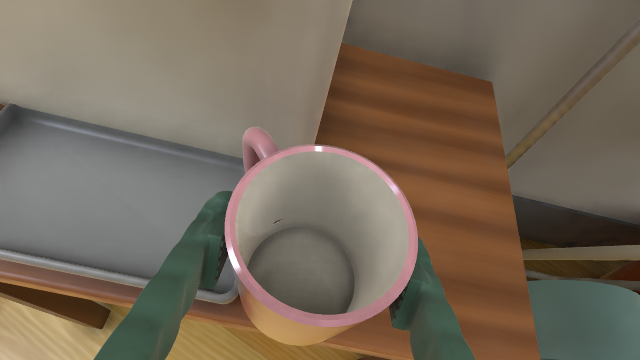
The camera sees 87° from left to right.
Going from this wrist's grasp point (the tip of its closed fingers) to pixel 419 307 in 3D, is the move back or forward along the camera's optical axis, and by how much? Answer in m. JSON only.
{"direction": "back", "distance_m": 0.040}

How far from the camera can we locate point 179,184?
28.0 centimetres

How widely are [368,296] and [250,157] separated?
9.9cm

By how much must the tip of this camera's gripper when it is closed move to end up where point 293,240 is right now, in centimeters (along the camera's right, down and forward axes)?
(-1.4, 0.8, 4.7)

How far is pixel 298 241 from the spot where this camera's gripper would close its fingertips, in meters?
0.05

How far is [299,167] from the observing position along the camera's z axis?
166 mm

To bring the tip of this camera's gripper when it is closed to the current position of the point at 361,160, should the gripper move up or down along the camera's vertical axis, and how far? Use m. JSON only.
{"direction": "up", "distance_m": 0.041}

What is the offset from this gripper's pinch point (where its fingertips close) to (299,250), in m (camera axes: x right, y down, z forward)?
(-0.010, 0.014, 0.045)

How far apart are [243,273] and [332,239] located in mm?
111

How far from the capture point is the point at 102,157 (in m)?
0.28

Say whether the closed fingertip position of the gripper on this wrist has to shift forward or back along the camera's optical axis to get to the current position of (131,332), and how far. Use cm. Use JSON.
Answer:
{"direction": "back", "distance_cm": 9.0}

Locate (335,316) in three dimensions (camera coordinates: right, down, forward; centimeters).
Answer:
(0.6, 4.9, 12.0)

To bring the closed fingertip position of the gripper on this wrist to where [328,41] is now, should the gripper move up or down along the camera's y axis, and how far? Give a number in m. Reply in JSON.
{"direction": "up", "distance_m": 0.108}

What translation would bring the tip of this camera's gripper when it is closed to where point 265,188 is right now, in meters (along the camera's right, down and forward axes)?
(-0.023, -0.028, -0.010)

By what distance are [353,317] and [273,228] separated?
105mm

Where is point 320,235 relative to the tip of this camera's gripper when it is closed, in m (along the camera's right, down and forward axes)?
(0.004, 0.005, 0.052)

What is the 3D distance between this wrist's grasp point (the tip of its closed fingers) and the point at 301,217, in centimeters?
4.3

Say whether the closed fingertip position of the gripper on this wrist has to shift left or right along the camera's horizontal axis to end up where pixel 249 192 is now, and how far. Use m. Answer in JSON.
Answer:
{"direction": "left", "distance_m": 0.028}

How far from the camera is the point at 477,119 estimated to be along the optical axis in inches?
15.40

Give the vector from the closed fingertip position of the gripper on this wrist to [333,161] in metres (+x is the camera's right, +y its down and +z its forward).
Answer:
(0.010, -0.041, -0.010)
